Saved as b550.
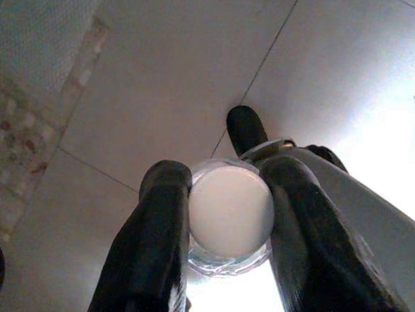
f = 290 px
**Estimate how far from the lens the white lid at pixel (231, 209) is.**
approx. 84 mm

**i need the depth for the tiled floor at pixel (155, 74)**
approx. 589 mm

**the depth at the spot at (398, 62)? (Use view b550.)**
approx. 533 mm

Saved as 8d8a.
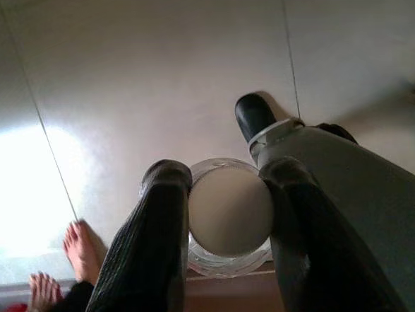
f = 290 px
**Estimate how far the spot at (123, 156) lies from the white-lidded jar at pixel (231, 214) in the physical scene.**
approx. 613 mm

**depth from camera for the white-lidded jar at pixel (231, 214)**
approx. 86 mm

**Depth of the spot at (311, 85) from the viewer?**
approx. 558 mm

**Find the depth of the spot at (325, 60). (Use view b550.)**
approx. 546 mm

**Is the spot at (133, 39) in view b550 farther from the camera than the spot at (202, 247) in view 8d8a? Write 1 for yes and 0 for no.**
1

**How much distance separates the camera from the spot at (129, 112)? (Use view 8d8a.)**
approx. 632 mm

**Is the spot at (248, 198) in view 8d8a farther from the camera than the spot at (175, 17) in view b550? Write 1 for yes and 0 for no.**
0

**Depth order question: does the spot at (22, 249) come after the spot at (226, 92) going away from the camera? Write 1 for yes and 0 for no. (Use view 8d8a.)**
1

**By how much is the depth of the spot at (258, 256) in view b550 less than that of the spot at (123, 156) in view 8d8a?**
570 mm

